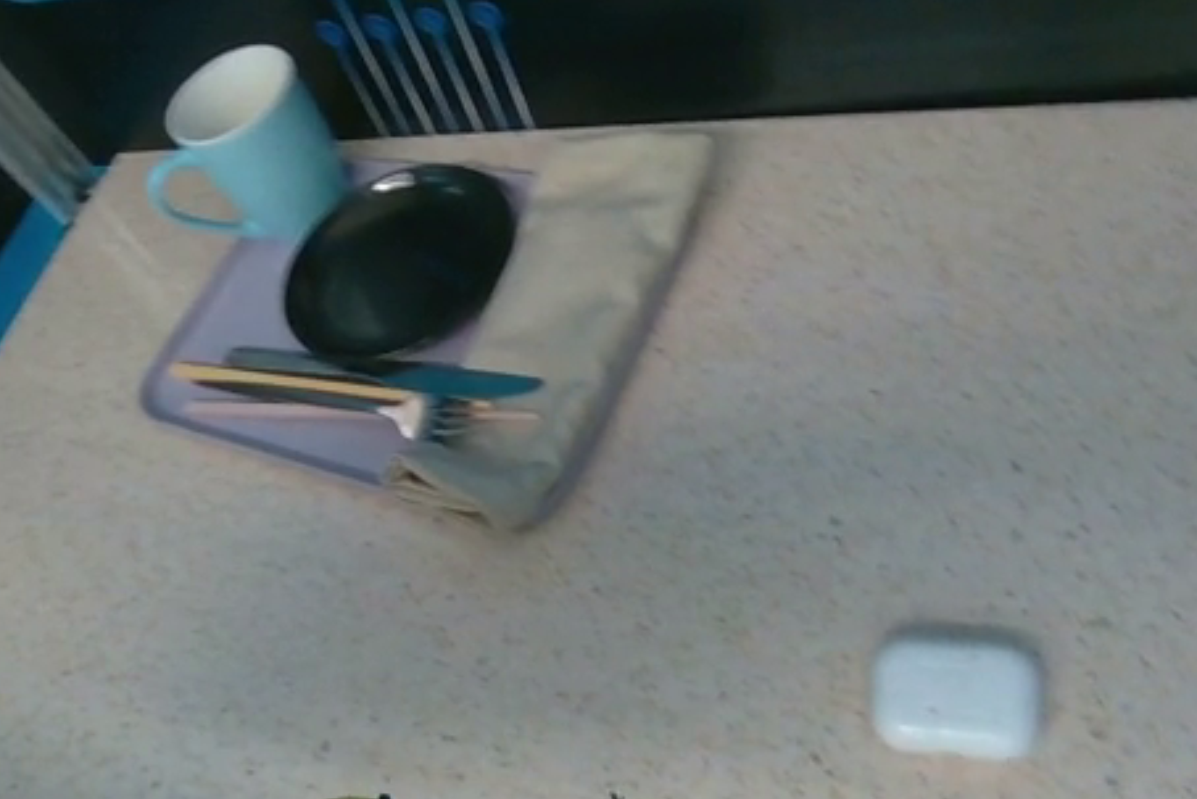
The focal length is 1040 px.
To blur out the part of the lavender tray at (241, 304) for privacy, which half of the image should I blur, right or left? left
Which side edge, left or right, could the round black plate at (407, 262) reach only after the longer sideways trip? right
